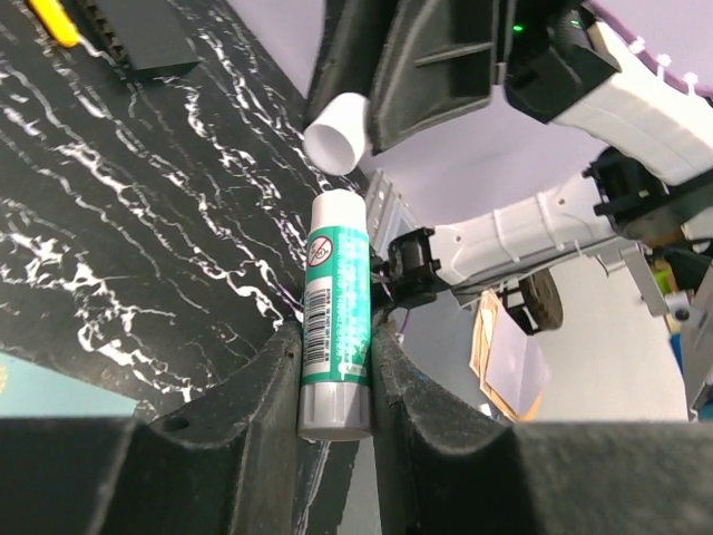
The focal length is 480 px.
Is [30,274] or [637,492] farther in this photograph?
[30,274]

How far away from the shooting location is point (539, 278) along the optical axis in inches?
75.42

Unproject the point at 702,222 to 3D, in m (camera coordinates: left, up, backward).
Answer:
(-2.210, 0.288, -3.113)

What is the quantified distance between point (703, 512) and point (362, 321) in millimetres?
104

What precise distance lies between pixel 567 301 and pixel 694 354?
2.22m

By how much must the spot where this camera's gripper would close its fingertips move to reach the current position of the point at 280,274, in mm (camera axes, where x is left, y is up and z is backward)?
(87, 10, -438)

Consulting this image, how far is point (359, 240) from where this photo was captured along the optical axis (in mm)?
146

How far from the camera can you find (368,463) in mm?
592

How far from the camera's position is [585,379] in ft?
8.51

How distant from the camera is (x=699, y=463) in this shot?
32mm

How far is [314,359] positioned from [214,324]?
383 millimetres

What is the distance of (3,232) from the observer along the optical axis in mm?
356

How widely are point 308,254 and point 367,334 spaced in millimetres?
32

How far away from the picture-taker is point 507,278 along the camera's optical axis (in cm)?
93.2

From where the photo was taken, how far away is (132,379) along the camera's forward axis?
1.296 ft

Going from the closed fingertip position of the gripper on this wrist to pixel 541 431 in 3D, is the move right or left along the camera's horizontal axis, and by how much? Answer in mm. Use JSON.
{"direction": "right", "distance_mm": 20}

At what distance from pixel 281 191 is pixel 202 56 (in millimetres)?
197

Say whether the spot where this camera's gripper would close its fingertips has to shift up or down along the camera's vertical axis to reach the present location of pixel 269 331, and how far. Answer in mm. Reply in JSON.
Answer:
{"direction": "down", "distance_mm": 53}

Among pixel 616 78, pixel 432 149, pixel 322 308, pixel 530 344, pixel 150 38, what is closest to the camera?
pixel 322 308

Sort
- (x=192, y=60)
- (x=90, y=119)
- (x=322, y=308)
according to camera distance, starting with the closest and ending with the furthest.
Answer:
(x=322, y=308)
(x=90, y=119)
(x=192, y=60)

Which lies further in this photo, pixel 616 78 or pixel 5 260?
pixel 5 260

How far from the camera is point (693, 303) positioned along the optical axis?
912 millimetres

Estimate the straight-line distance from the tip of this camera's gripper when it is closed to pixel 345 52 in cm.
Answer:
10.3

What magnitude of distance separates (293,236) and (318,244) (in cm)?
49.7

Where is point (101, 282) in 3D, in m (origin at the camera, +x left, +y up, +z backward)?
(0.218, -0.013, -0.404)

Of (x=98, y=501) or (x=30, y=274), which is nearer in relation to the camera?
(x=98, y=501)

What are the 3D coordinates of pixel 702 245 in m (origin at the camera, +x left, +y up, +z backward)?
(-2.175, 0.136, -3.064)
